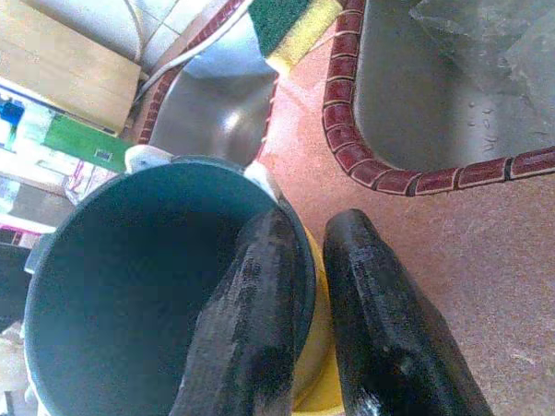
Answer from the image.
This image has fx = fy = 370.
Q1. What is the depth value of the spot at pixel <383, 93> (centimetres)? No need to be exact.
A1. ~27 cm

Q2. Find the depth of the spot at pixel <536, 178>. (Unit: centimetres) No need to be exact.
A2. ~13 cm

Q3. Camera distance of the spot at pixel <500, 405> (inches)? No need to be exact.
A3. ~5 in

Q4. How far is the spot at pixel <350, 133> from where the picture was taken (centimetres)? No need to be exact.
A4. ~23 cm

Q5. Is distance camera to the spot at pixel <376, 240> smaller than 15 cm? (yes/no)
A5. Yes

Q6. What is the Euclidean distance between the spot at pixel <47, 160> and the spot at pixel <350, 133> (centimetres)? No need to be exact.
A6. ~91 cm

